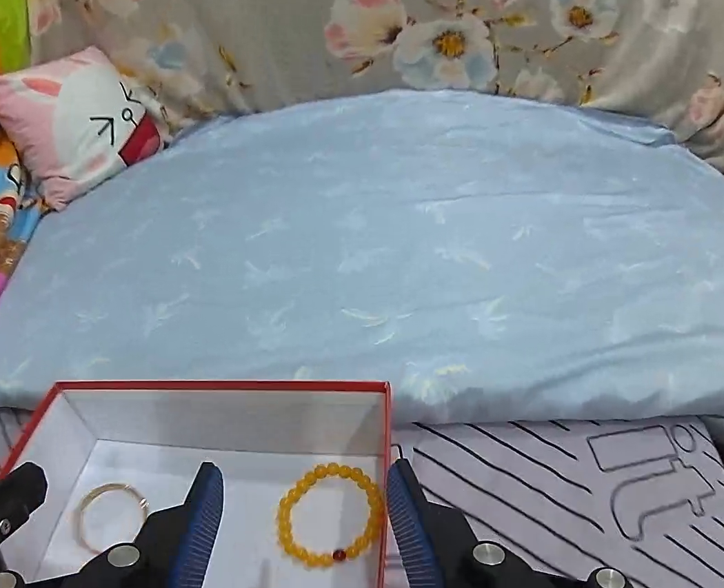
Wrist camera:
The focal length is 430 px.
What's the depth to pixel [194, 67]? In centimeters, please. It's about 82.7cm away.
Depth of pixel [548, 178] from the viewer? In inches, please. Depth: 21.4in.
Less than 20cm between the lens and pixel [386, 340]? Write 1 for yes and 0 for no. 0
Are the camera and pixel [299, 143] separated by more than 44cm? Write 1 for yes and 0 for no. 1
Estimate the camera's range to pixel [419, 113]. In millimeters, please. Depth: 800mm.
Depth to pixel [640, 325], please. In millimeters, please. 290mm from the camera.
